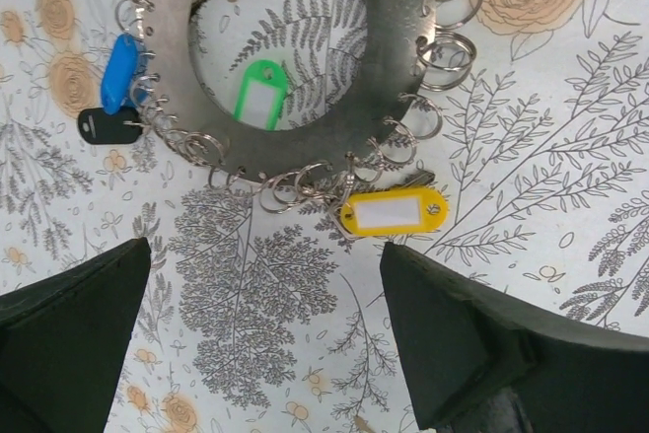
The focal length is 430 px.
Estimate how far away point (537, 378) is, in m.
0.06
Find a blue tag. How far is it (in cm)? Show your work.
Location: (122, 67)
Opposite edges: (117, 112), (123, 34)
Size in pixels = sqrt((123 - 117)^2 + (112 - 34)^2) = 78 px
Actual size: about 4.1 cm
Depth = focal length * actual size / size in pixels = 430 * 4.1 / 78 = 22.6 cm
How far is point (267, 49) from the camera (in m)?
0.20
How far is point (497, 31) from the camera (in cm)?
16.6
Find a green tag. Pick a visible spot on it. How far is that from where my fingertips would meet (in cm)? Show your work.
Where the fingertips would meet: pixel (262, 254), depth: about 14.9 cm
Green tag: pixel (264, 87), depth: about 20.7 cm
Ahead = object depth - fingertip depth = 20.7 - 14.9 = 5.8 cm
Right of the fingertips: about 0.0 cm
Down from the fingertips: about -7.4 cm
Distance = sqrt(ahead^2 + right^2 + down^2) = sqrt(5.8^2 + 0.0^2 + (-7.4)^2) = 9.4 cm
